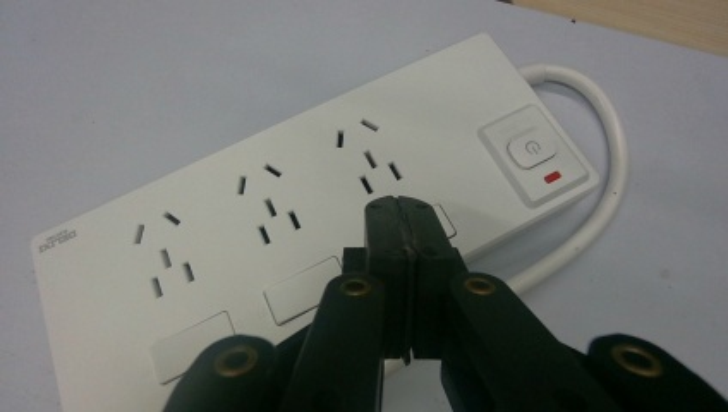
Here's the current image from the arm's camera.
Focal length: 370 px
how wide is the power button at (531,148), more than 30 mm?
No
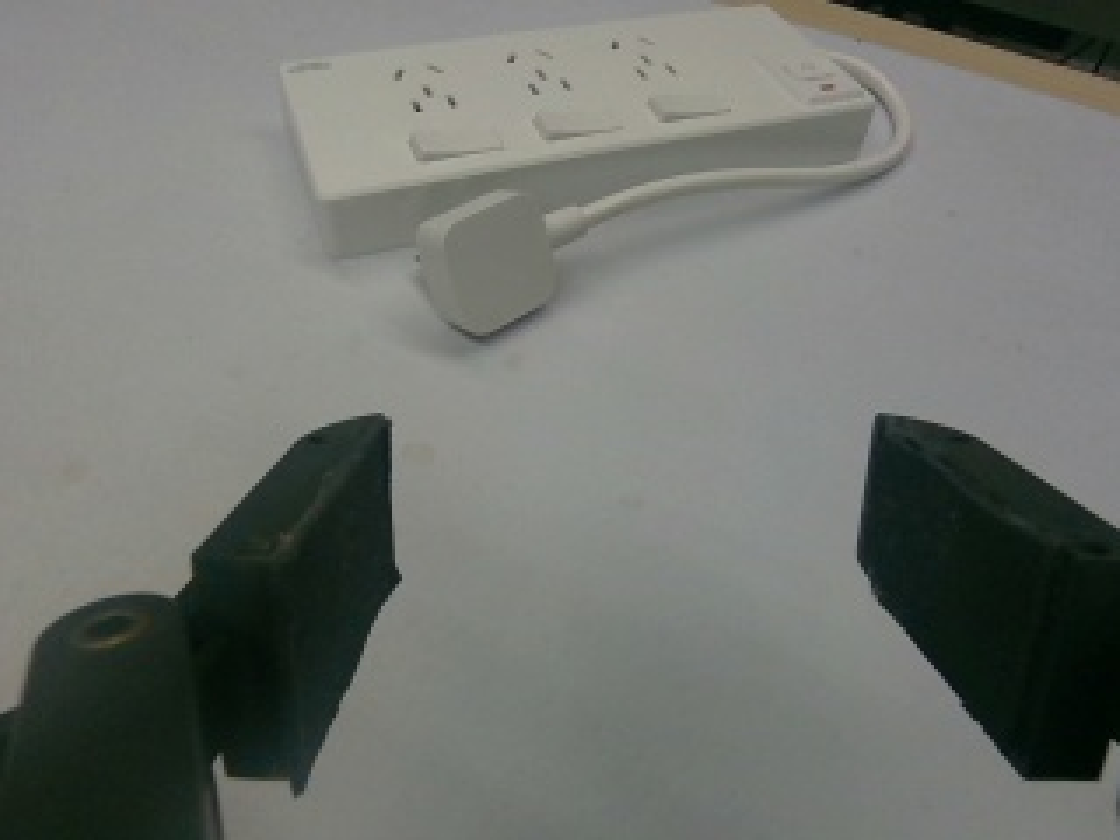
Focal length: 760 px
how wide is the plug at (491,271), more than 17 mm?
Yes
